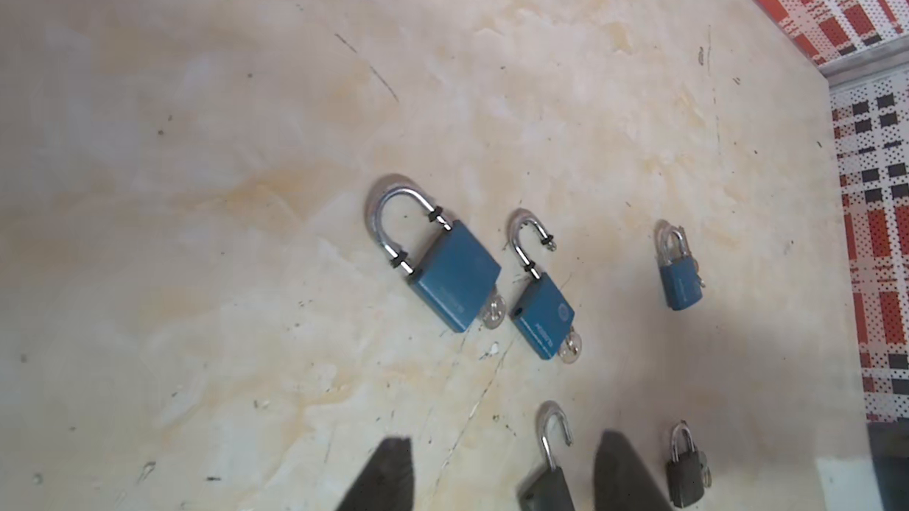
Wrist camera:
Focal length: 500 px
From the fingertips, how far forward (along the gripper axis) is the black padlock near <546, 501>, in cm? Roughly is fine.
about 12 centimeters
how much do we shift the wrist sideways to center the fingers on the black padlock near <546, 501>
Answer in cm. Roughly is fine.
right 3 centimeters
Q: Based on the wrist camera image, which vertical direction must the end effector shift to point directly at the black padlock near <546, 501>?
down
